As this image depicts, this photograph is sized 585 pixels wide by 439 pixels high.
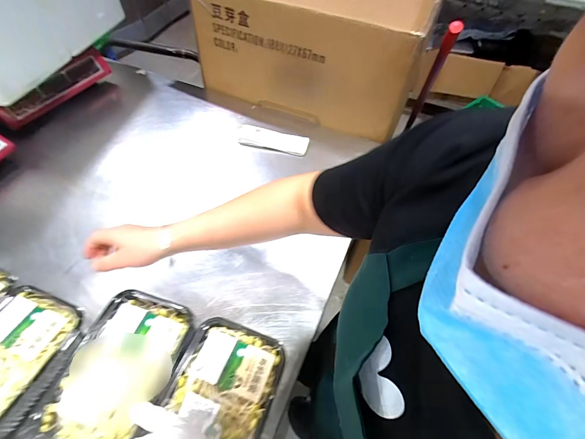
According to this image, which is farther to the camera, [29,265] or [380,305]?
[29,265]

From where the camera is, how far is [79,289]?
19.35 inches

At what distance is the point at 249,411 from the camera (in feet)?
1.128

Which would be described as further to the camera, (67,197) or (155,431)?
(67,197)

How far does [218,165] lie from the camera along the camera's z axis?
696 millimetres

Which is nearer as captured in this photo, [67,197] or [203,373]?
[203,373]

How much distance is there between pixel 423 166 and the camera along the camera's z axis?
229 mm

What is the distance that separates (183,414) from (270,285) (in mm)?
212

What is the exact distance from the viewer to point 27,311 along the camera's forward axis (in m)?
0.399

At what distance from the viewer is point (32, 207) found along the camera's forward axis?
0.584 metres

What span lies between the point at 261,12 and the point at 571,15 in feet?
5.738

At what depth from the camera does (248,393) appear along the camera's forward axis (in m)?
0.351

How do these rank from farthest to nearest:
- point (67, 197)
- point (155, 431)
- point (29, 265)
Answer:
point (67, 197)
point (29, 265)
point (155, 431)

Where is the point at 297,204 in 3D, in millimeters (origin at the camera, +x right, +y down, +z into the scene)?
(7, -19, 376)

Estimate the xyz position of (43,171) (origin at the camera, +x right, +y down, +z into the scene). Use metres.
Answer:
(-0.526, -0.101, 0.636)

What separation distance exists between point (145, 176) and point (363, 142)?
1.618ft

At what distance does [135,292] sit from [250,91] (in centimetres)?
57.8

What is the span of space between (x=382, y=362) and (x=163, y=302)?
1.018 feet

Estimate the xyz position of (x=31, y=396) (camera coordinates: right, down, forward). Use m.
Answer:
(-0.330, 0.225, 0.381)

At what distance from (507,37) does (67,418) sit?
2.278 meters

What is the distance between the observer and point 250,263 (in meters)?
0.519

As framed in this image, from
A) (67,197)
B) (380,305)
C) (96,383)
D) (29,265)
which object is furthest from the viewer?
(67,197)

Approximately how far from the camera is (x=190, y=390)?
0.353 meters
